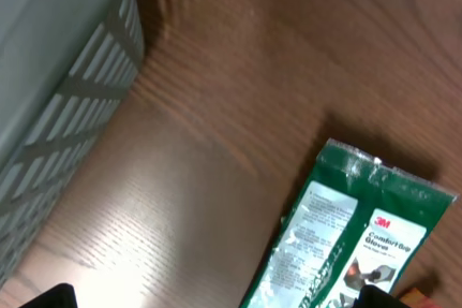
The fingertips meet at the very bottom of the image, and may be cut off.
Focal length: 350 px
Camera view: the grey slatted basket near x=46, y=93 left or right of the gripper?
left
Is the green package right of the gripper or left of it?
right
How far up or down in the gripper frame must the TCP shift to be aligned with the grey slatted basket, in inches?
up by 1.6 inches
